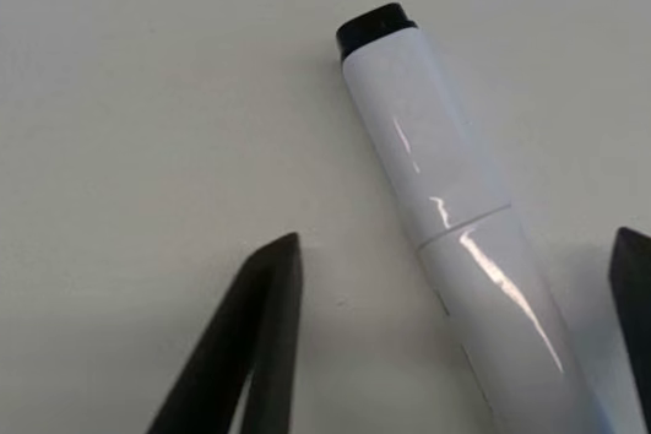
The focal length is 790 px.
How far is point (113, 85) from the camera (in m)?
0.133
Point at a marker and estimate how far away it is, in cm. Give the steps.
Pixel: (456, 209)
Edges: (479, 384), (569, 344)
Span in pixels = √((569 − 479)² + (384 − 344)²) = 98 px
Real span ≈ 1.5 cm
Depth = focal length × real span / span in pixels = 790 × 1.5 / 98 = 12.1 cm
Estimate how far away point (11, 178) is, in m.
0.131
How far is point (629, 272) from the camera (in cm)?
11.8
